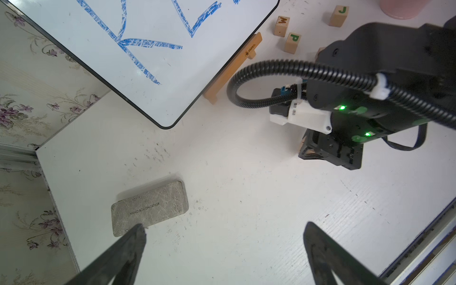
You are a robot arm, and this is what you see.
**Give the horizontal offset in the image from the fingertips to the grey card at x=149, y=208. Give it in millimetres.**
161 left

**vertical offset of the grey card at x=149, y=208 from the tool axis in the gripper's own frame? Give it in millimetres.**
184 down

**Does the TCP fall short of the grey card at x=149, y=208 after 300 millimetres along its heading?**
No

